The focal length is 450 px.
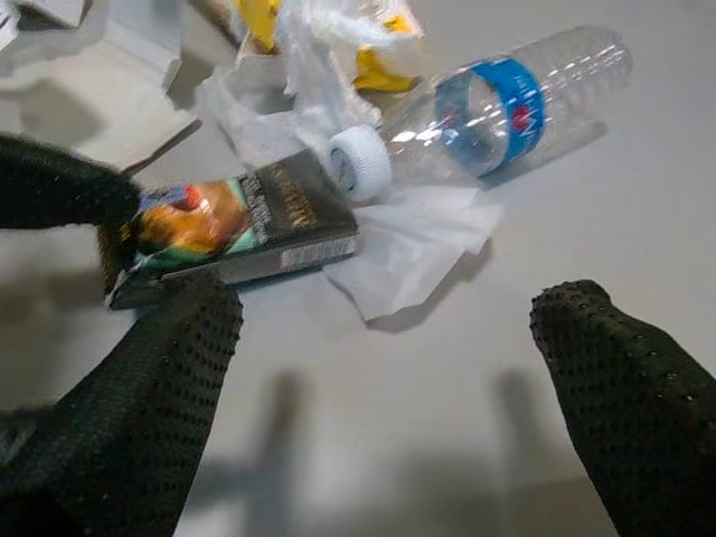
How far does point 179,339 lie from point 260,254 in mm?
90

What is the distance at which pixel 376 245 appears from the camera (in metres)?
0.169

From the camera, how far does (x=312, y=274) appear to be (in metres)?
0.179

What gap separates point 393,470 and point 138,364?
0.338 ft

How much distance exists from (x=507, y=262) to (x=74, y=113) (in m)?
0.220

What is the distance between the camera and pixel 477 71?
187 mm

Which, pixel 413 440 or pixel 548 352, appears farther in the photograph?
pixel 413 440

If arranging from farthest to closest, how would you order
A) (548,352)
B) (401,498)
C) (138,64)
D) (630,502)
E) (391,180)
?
(138,64)
(391,180)
(401,498)
(548,352)
(630,502)

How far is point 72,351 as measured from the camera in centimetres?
16.5

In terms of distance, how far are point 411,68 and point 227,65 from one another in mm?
115

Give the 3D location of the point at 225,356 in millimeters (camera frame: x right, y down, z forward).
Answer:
(-25, 18, 89)

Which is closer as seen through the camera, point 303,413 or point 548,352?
point 548,352

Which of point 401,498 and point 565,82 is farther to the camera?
point 565,82

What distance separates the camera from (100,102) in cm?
23.2

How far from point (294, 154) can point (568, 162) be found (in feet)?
0.437

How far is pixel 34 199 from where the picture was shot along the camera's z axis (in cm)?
11.7

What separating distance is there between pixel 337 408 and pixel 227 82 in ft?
0.560

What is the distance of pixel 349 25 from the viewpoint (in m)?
0.178

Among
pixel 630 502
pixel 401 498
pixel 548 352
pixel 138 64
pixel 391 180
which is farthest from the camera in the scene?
pixel 138 64

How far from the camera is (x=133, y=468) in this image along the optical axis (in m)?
0.059

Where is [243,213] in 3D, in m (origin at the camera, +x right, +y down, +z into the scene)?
(-0.037, -0.017, 0.154)

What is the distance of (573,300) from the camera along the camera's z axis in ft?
0.283

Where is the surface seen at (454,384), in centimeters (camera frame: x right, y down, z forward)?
(3.5, 4.2, 15.7)
